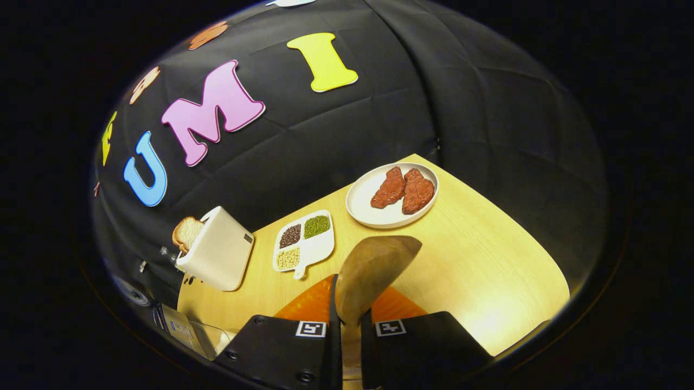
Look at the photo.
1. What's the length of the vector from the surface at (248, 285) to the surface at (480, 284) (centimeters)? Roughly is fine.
46 cm.
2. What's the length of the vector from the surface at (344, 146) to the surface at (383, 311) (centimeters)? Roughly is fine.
55 cm.
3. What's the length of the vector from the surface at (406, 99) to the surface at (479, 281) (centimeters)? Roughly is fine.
67 cm.
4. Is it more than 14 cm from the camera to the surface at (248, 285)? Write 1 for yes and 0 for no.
1
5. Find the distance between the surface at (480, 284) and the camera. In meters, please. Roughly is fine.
0.15 m.
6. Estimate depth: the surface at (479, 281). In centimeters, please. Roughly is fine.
15 cm.
